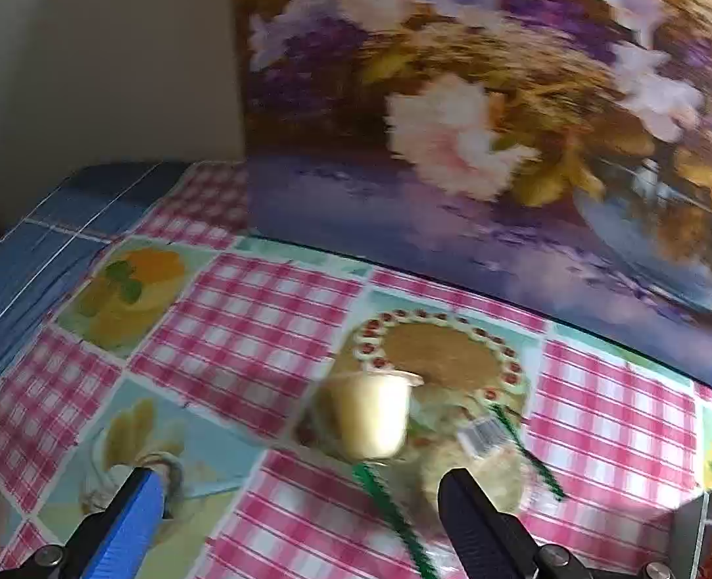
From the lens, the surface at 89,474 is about 7.2 inches away.
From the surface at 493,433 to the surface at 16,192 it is 44.0 inches.
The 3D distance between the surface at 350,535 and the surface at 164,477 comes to 4.2 inches.
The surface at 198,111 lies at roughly 15.9 inches from the camera.
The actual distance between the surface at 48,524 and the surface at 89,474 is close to 1.8 inches.
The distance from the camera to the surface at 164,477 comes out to 7.2 inches.
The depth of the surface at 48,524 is 6.2 inches.
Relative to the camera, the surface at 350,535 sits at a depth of 6.3 inches.
